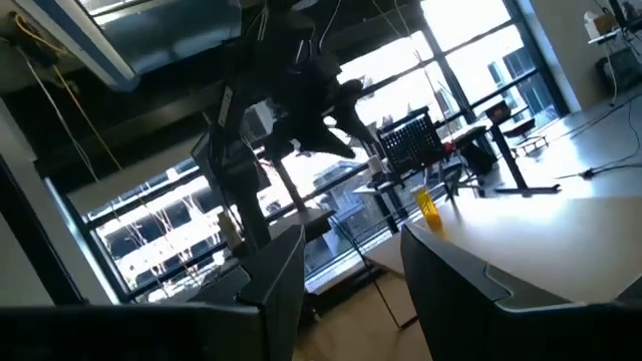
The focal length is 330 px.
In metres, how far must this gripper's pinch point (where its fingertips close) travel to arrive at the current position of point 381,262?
0.379

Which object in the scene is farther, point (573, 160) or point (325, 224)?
point (573, 160)

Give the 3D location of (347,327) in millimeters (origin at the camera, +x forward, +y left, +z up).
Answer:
(651, -40, -294)

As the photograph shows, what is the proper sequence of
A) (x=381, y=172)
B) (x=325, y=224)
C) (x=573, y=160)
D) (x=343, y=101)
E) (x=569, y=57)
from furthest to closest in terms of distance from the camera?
1. (x=569, y=57)
2. (x=573, y=160)
3. (x=381, y=172)
4. (x=325, y=224)
5. (x=343, y=101)

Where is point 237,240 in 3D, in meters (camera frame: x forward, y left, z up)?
(1.214, 0.338, -0.221)

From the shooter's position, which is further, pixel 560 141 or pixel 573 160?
pixel 560 141

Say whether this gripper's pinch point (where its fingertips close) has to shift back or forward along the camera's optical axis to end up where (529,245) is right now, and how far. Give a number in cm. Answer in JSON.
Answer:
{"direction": "forward", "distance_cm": 21.6}

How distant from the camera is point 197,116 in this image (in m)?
3.384

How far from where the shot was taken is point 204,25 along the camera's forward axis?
8.711 feet

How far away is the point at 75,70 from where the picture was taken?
307.7 centimetres

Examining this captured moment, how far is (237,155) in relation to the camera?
26.09 inches

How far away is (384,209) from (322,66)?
2.428 meters

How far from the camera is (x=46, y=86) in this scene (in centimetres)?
300.9

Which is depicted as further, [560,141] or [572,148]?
[560,141]

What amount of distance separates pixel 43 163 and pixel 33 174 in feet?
0.477

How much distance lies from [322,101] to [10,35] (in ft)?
11.353

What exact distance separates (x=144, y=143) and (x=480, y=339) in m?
3.724

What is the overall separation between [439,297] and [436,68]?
4.459m

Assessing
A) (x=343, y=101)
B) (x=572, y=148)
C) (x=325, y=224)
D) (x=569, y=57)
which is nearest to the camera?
(x=343, y=101)

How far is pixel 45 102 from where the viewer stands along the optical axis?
3.016 meters

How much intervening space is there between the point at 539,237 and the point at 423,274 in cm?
30.9

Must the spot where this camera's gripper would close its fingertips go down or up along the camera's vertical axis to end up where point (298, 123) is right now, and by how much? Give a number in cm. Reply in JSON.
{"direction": "up", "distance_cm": 10.5}

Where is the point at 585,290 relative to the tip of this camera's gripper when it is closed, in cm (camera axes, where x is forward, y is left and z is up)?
(12.5, -17.7, -6.1)

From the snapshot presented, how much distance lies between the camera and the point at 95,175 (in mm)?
3143

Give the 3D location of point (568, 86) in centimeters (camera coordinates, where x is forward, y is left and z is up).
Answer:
(442.3, -330.5, 129.8)

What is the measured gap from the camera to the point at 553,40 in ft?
14.181

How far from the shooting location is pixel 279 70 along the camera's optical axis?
19.76 inches
